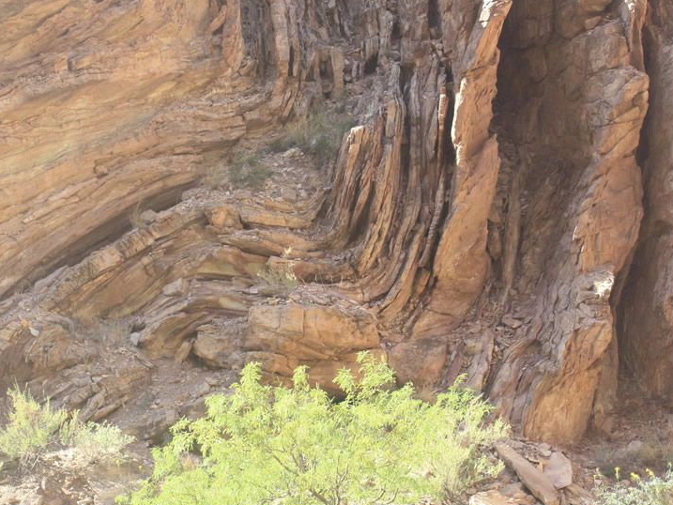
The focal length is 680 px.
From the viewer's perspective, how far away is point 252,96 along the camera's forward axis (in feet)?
46.9

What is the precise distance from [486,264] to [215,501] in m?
6.95

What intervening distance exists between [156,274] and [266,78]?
5.33 meters

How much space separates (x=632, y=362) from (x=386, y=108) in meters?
6.20

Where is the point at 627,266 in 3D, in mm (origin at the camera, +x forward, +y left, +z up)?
(11425, -4711, -214)

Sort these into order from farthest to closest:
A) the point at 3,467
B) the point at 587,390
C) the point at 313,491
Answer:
the point at 587,390
the point at 3,467
the point at 313,491

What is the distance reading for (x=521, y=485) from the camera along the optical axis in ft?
29.2

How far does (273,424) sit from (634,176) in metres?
7.53

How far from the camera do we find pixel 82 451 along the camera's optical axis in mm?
9253

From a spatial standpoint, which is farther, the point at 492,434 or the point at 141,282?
the point at 141,282

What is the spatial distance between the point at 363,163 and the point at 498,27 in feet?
11.1

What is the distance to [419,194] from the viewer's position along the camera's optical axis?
12.4 meters

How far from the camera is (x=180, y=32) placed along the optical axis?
13.7 m

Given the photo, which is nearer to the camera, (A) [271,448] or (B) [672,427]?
(A) [271,448]

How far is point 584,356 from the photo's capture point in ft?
34.6

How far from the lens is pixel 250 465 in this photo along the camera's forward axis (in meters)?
7.41

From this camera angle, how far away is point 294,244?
12.1 metres

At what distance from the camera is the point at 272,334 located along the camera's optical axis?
10706 mm

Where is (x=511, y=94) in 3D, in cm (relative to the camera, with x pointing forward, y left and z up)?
(1406, -354, 323)

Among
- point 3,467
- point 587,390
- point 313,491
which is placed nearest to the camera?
point 313,491

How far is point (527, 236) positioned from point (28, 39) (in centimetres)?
984

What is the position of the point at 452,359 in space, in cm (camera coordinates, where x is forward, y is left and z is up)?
(1140, -190, -174)
